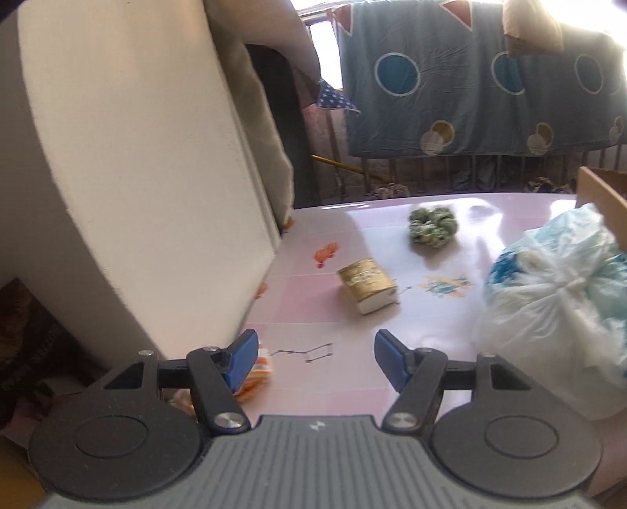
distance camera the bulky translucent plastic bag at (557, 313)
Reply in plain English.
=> The bulky translucent plastic bag at (557, 313) has a depth from the camera of 19.3 cm.
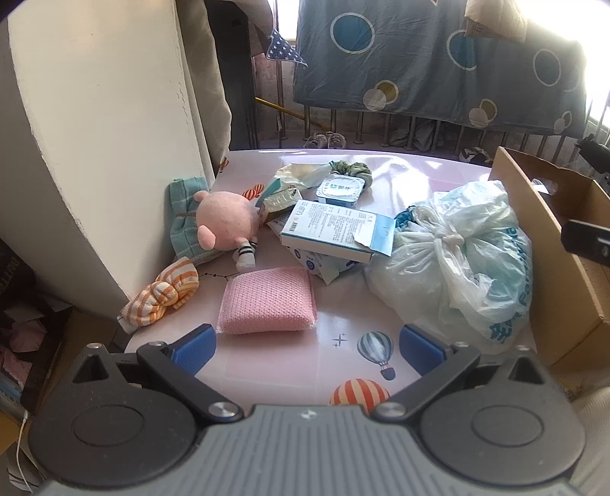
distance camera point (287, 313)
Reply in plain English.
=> Point (287, 313) has a depth from the camera of 30.0 cm.
